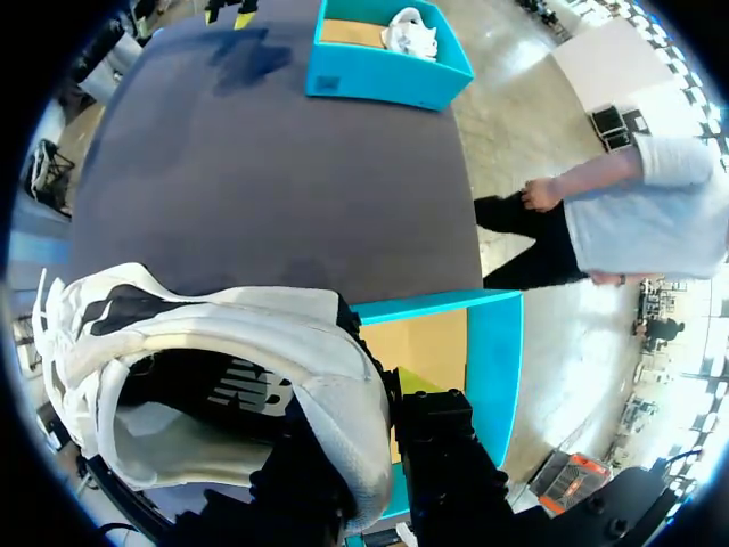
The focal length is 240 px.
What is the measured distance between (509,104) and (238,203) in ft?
8.357

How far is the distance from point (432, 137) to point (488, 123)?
5.369 ft

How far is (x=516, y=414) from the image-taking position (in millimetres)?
1648

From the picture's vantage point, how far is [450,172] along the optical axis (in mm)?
447

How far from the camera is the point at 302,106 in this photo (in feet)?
1.147

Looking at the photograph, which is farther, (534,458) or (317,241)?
(534,458)

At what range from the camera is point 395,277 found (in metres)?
0.408

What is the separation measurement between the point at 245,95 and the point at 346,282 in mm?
433

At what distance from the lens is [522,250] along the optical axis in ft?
5.266

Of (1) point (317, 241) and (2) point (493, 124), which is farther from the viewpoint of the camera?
(2) point (493, 124)

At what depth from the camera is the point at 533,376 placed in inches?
66.54

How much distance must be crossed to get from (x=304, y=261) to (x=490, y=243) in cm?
144.3

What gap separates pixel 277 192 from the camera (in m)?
0.344

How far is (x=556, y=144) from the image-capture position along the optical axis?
1.859 meters

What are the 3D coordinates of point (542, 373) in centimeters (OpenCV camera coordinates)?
(150.8, 86.4, 173.5)

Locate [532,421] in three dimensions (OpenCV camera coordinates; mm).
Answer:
(1531, 1420, 1747)

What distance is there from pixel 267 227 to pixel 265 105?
0.829 feet

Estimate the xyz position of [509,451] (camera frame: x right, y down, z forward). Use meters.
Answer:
(1.297, 1.724, 1.686)

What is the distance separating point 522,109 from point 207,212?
277.0cm

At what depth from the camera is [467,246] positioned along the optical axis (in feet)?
1.501

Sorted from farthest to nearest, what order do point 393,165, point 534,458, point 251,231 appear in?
point 534,458
point 393,165
point 251,231

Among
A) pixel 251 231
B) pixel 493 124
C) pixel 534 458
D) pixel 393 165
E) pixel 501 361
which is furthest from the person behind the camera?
pixel 534 458

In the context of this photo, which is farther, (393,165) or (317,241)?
(393,165)
